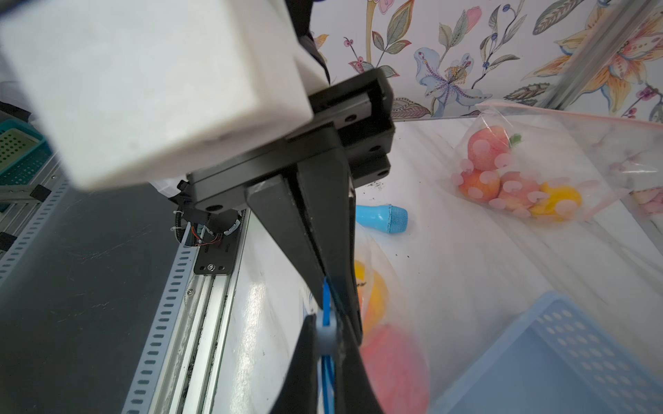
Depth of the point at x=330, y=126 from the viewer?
About 9.8 centimeters
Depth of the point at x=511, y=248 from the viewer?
About 39.7 centimeters
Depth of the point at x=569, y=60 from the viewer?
About 51.9 centimeters
